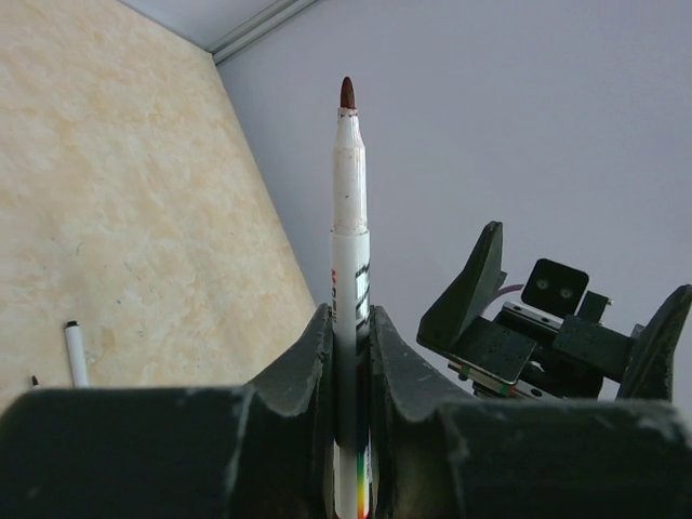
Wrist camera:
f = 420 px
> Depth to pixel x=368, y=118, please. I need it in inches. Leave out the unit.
29.8
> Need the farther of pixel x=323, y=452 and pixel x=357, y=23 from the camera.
pixel x=357, y=23
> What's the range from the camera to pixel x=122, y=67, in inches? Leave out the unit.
20.6
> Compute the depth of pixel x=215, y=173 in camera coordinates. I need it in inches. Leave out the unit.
24.9
